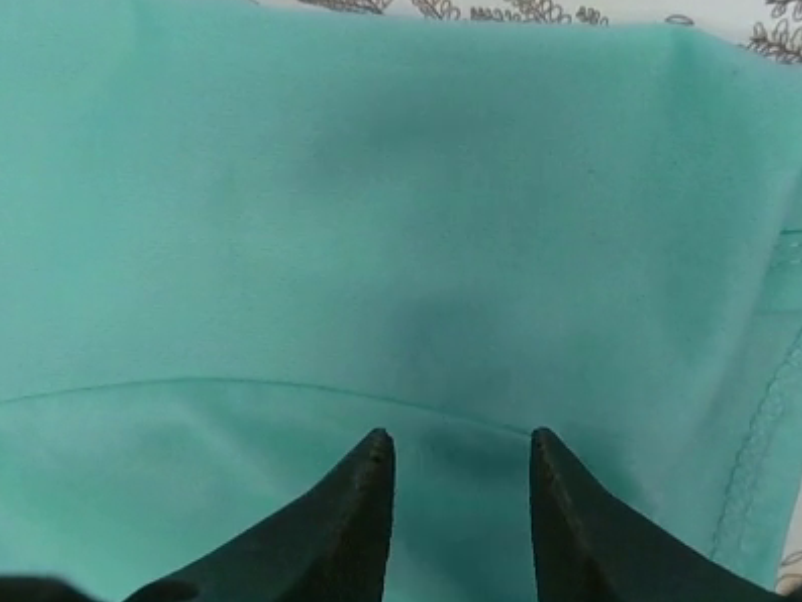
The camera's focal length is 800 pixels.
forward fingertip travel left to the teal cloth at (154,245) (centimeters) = 4
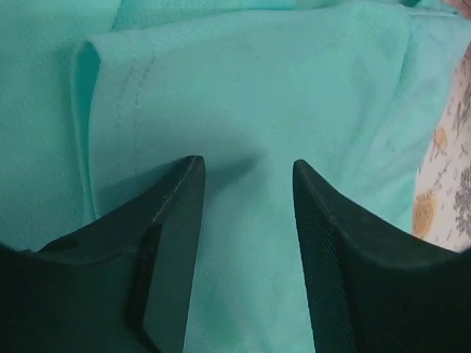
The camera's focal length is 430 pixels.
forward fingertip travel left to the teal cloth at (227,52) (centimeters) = 3
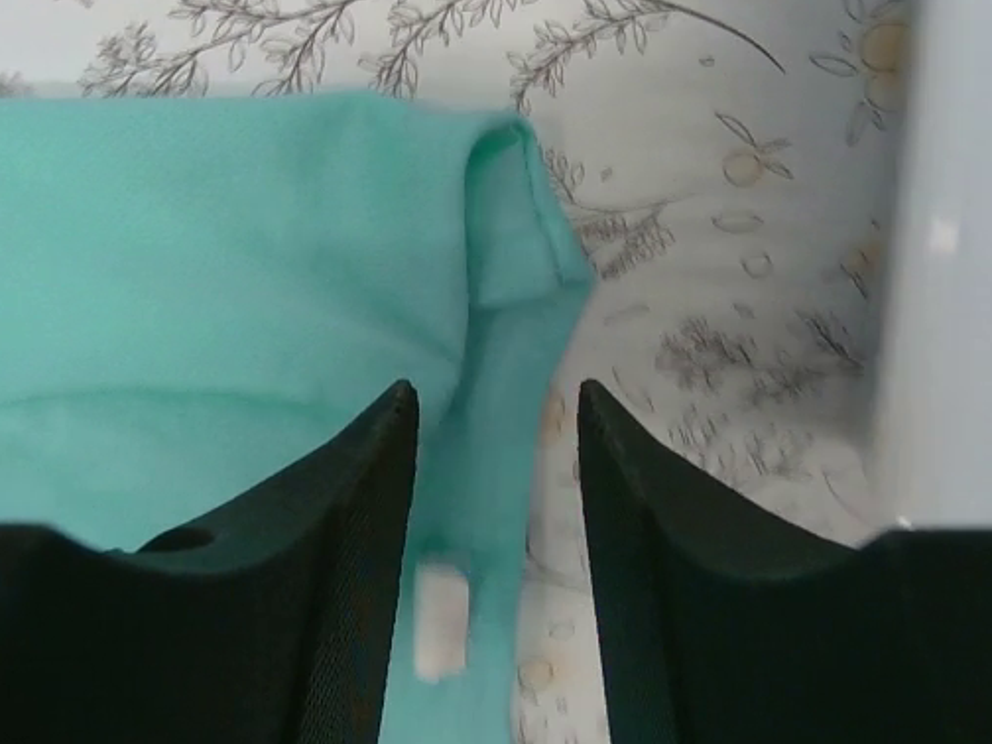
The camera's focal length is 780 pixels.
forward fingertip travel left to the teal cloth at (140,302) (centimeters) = 3
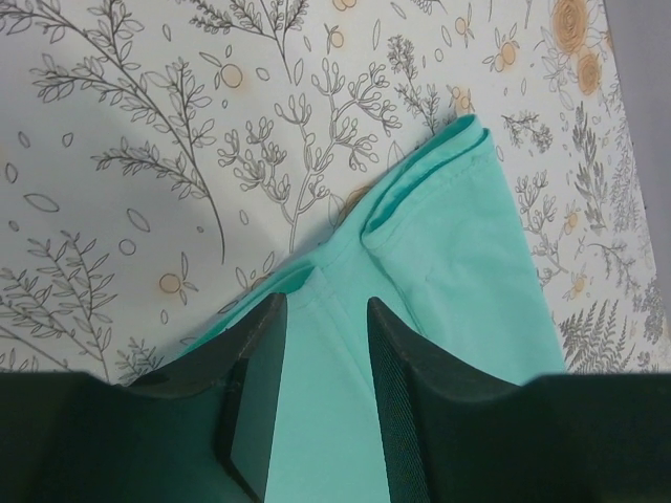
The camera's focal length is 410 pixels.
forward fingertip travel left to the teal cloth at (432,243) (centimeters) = 8
